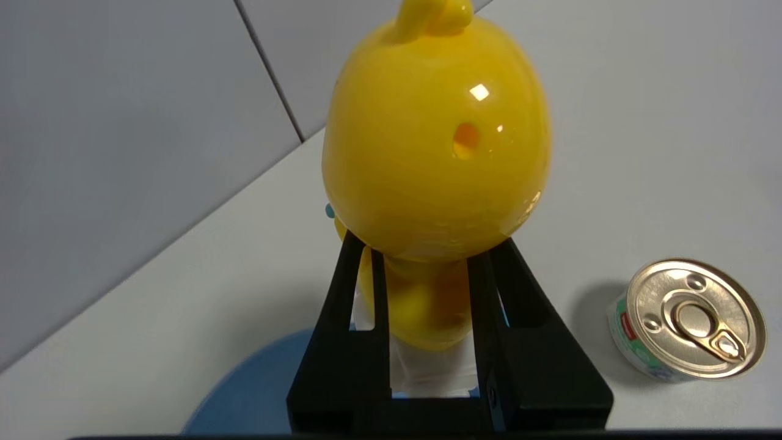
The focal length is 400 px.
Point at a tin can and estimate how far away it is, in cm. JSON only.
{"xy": [685, 319], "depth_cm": 20.9}
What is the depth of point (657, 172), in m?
0.289
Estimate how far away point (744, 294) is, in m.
0.209
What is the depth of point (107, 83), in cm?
22.7
